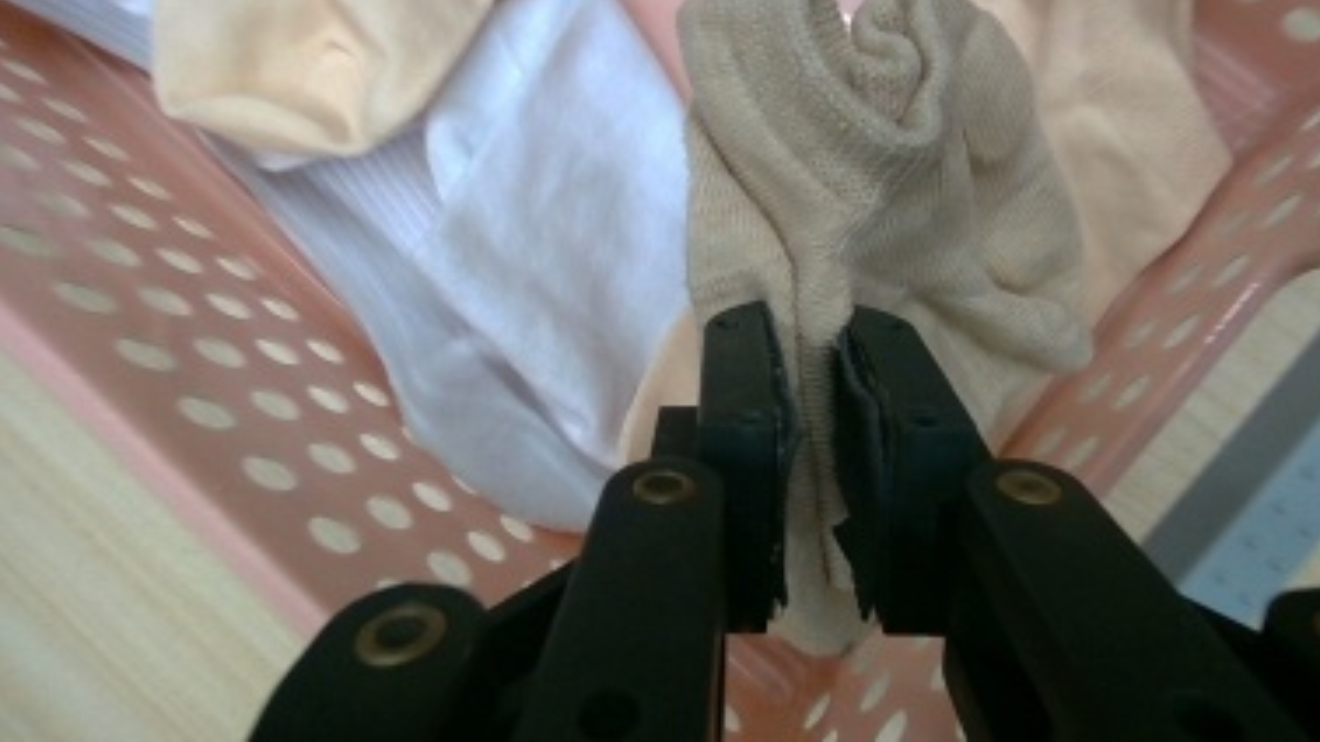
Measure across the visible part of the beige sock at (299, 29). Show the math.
Physical size ≈ 7.2 cm
Opposite edges: (155, 29), (474, 29)
Apparent size = 474 − 155 = 319 px
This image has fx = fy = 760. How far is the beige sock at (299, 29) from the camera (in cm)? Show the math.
Distance = focal length × physical size / apparent size = 760 × 7.2 / 319 = 17.2 cm
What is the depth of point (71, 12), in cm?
19.0
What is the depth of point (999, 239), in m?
0.140
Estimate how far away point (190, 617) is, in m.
0.196
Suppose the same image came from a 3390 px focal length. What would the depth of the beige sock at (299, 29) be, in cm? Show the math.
Distance = focal length × physical size / apparent size = 3390 × 7.2 / 319 = 76.5 cm
